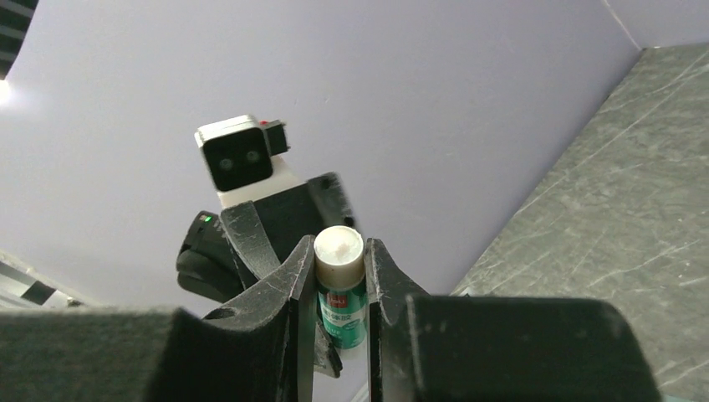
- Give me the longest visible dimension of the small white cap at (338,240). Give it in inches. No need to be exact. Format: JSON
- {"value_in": 1}
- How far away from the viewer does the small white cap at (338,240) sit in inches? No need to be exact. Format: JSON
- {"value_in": 5}
